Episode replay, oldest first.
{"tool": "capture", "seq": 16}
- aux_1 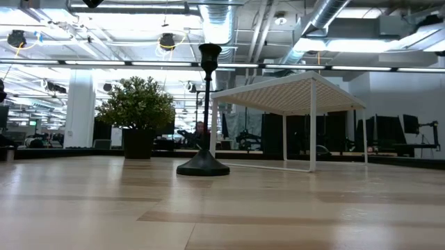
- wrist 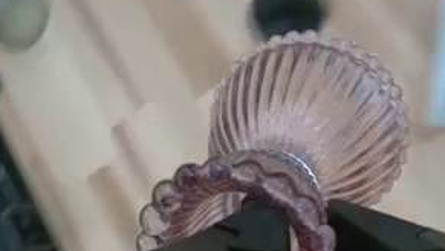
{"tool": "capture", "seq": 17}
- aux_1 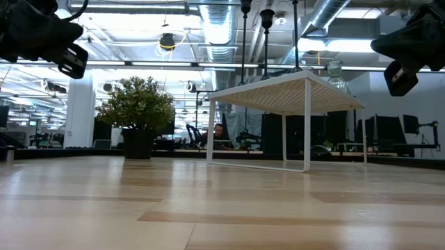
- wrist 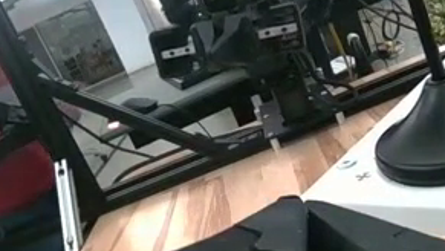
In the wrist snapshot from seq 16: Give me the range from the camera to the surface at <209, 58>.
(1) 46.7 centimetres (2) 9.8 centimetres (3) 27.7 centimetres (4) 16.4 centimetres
(1)
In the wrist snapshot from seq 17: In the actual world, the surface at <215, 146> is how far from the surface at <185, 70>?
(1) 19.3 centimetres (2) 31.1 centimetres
(1)
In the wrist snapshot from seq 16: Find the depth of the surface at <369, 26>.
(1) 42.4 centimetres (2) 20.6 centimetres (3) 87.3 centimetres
(1)
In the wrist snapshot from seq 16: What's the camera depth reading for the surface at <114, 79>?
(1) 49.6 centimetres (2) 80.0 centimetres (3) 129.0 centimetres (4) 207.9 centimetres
(1)
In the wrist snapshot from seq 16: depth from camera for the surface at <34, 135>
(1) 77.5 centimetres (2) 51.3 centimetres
(2)
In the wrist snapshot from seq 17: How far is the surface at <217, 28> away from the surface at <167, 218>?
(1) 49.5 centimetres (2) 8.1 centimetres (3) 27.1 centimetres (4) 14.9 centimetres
(3)
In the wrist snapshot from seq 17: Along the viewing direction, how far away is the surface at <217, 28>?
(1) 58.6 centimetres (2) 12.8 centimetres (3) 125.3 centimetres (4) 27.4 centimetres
(1)
